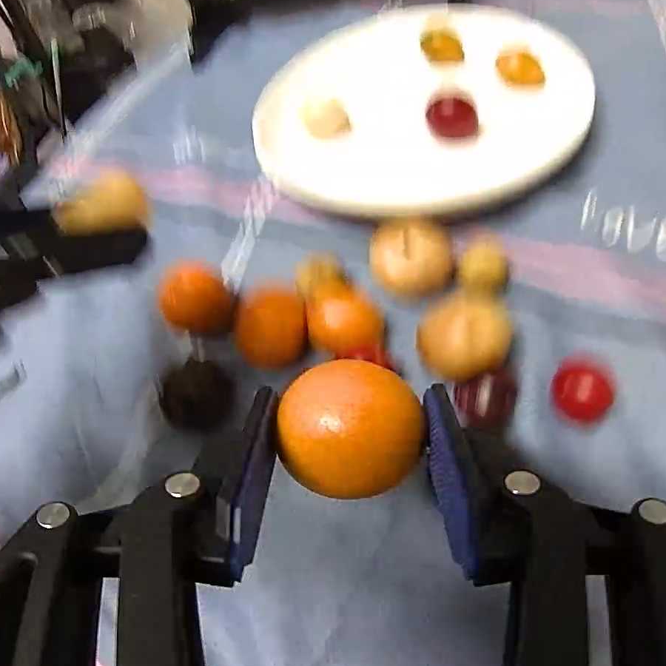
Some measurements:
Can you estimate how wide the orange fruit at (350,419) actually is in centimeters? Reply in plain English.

3.6 centimetres wide.

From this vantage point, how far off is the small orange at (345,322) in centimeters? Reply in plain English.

The small orange at (345,322) sits about 22.7 centimetres away.

